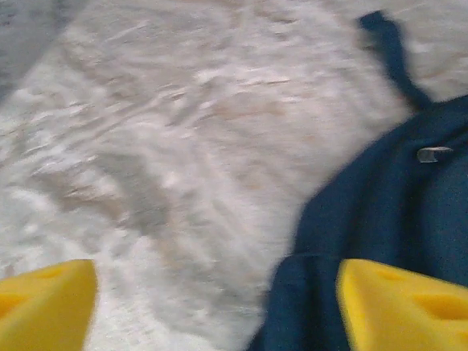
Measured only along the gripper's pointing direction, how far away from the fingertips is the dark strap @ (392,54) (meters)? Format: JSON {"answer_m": 0.24}
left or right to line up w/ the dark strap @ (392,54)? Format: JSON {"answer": "right"}
